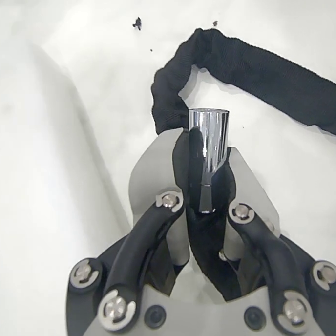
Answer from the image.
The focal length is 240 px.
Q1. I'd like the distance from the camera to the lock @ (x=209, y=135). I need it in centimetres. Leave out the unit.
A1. 10.8

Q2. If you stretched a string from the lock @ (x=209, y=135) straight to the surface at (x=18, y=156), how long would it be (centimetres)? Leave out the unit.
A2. 13.2

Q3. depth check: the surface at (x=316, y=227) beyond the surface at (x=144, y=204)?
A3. Yes

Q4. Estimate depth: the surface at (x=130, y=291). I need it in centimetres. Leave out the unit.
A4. 6.7

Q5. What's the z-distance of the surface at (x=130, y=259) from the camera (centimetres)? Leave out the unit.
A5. 7.5

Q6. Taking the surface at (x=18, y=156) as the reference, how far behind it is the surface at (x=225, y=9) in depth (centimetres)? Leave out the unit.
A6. 3.4

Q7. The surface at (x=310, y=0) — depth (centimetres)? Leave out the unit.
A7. 18.2

